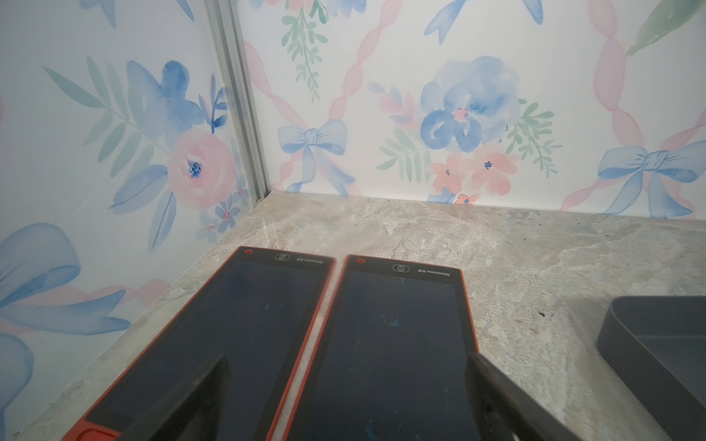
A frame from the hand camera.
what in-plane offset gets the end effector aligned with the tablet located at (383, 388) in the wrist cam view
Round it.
3 cm right, 11 cm down
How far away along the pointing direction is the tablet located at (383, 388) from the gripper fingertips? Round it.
about 6 cm
